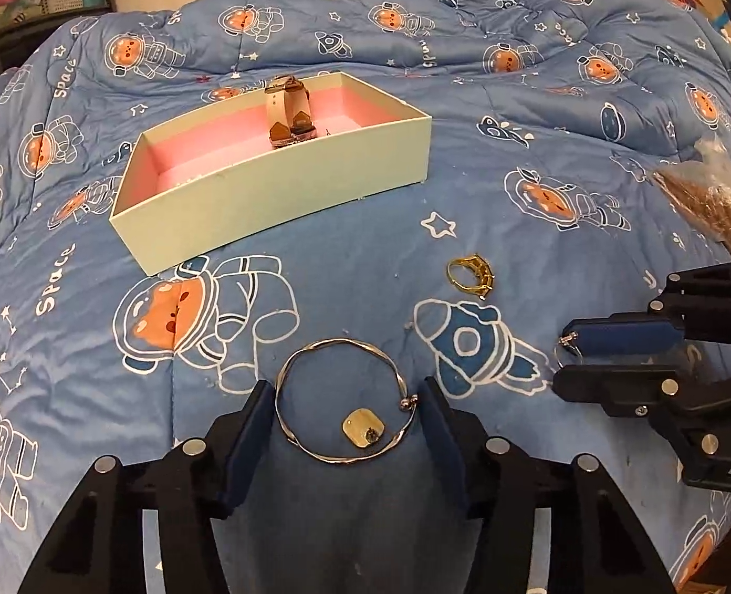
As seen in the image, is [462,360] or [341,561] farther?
[462,360]

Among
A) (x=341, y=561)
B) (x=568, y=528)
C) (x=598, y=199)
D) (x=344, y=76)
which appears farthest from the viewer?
(x=344, y=76)

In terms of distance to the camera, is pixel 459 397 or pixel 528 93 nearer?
pixel 459 397

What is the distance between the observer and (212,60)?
351 mm

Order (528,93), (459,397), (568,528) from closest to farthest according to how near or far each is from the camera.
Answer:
1. (568,528)
2. (459,397)
3. (528,93)

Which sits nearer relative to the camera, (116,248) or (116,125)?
(116,248)

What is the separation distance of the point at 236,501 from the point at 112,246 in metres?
0.211

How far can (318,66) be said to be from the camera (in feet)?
1.340

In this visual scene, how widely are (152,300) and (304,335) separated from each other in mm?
94

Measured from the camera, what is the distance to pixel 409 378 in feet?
0.398

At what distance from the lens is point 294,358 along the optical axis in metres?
0.129

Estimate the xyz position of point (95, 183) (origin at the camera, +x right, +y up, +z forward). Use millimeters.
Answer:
(-300, 130, 249)

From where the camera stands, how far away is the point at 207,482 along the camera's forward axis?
0.063 meters

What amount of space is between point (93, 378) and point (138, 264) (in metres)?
0.083

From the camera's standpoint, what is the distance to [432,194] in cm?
19.9

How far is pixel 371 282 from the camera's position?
0.502ft

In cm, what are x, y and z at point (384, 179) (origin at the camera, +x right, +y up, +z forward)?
(1.2, 7.4, 19.5)

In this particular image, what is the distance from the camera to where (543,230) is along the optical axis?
7.10 inches

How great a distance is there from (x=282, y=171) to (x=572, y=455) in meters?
0.191

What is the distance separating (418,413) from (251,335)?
79 mm

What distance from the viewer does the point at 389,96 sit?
0.203 meters

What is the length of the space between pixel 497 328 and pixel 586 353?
0.151ft

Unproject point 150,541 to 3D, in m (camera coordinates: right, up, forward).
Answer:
(-0.078, -0.091, 0.073)
